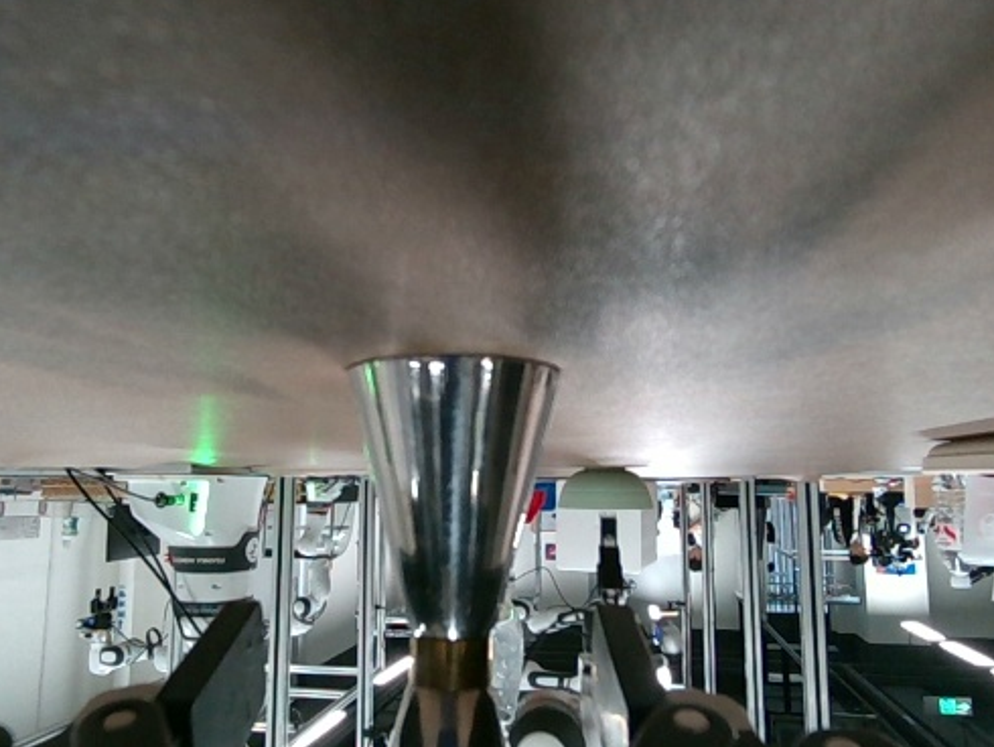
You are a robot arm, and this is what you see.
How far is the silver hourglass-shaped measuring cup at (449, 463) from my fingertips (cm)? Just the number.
5.6
